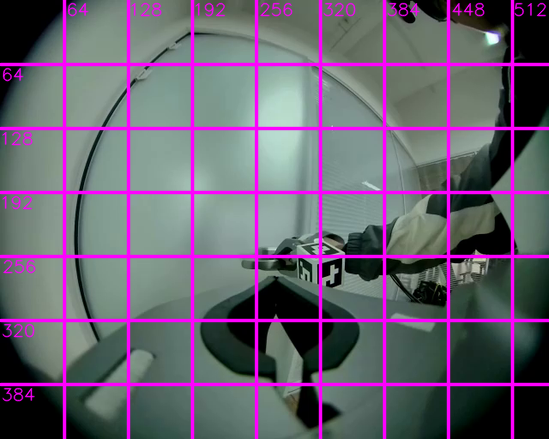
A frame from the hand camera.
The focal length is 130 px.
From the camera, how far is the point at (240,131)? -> 16 inches
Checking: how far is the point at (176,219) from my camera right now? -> 13 inches
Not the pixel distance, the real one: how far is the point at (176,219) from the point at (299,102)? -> 29 inches
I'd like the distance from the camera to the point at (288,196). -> 19 inches
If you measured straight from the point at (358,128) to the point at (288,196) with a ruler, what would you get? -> 31 inches
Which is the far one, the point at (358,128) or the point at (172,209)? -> the point at (358,128)
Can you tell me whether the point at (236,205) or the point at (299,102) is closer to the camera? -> the point at (236,205)
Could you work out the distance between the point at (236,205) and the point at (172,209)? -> 8 inches
